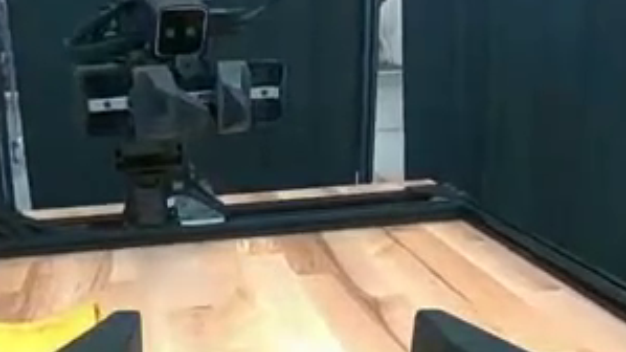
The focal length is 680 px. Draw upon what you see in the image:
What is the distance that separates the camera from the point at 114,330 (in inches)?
3.57

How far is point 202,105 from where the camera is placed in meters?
0.510

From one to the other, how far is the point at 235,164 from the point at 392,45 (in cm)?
49.1

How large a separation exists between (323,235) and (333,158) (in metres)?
0.880

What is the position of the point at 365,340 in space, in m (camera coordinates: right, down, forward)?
(0.039, 0.128, 0.533)

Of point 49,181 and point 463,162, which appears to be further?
point 463,162

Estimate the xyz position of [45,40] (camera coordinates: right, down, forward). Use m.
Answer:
(-0.580, -0.293, 1.414)

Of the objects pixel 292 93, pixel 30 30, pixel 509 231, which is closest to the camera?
pixel 509 231

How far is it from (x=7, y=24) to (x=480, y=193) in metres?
1.218

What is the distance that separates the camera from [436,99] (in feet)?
5.702

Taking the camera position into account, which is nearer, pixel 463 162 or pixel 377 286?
pixel 377 286

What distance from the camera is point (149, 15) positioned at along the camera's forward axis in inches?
22.25

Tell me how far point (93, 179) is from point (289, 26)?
0.565 metres

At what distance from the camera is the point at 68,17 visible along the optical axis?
141.8cm

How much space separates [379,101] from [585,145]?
1.794ft

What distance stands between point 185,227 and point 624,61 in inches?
56.14

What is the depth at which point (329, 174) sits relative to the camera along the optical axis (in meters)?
1.651

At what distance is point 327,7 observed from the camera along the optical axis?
157.5 cm

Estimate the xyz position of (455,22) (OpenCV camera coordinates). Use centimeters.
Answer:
(32.9, -36.4, 170.6)

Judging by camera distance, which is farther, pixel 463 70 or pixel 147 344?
pixel 463 70

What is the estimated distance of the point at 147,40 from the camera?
56.6 centimetres

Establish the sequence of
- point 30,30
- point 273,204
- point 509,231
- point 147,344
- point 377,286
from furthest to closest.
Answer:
point 30,30, point 273,204, point 509,231, point 377,286, point 147,344

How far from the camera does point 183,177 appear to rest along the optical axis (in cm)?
79.4
